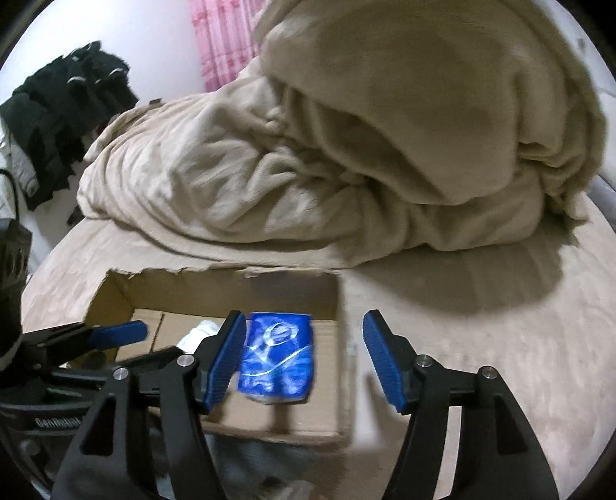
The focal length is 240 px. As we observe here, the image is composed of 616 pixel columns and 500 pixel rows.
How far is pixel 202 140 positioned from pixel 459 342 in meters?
0.34

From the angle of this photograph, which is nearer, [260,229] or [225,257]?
[260,229]

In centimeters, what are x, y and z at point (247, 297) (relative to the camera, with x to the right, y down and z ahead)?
(-5.0, 4.0, 20.5)

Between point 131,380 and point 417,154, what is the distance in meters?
0.22

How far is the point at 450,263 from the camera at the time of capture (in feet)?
0.84

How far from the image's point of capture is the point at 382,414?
151 mm

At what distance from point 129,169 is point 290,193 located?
13.12 inches

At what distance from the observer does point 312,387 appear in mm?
175

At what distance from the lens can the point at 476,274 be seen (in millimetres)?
237

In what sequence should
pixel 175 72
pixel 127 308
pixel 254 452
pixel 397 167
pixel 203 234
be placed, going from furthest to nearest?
pixel 175 72 > pixel 203 234 > pixel 127 308 > pixel 397 167 > pixel 254 452

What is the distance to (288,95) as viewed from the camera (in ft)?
0.73

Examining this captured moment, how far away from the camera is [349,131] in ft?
0.65

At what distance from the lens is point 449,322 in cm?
20.0

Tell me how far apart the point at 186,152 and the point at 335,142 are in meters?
0.17

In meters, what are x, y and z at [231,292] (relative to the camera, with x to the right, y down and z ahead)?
(-0.065, 0.036, 0.203)

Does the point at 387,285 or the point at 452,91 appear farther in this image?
the point at 387,285

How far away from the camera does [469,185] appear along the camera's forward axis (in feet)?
0.56

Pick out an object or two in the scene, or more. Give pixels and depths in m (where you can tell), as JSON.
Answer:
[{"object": "blurred blue packet", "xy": [277, 358], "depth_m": 0.175}, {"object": "pink curtain", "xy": [227, 39]}, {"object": "box", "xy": [231, 292], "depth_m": 0.203}]
